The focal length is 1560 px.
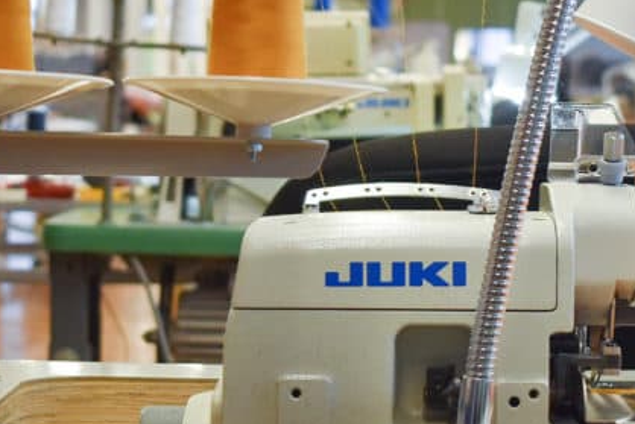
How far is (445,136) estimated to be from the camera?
1999 millimetres

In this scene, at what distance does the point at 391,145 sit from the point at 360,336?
0.72 m

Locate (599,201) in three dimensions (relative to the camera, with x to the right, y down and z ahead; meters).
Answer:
(0.25, -0.01, 1.36)

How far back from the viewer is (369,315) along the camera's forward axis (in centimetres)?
127

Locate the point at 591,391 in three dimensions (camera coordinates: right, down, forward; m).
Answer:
(0.26, 0.17, 1.48)

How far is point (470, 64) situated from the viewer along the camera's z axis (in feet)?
21.3

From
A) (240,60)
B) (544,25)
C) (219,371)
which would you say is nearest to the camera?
(544,25)

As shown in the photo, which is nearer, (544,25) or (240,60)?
(544,25)

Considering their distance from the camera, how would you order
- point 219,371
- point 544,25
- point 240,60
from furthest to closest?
point 219,371 → point 240,60 → point 544,25

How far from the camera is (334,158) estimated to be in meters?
2.05

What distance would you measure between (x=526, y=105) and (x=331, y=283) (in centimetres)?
24

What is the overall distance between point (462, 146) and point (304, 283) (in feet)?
2.42

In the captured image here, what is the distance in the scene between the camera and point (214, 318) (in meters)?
3.49

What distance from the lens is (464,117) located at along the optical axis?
4.34 meters

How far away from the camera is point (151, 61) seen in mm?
13013

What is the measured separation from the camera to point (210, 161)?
125cm

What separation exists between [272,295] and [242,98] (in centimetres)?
16

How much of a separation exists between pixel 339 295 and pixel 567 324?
192 millimetres

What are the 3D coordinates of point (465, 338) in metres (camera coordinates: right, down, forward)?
(0.12, 0.11, 1.30)

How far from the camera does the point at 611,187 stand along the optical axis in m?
1.38

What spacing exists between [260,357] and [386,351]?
0.10 meters

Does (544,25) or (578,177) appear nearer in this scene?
(544,25)

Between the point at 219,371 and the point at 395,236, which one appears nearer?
the point at 395,236
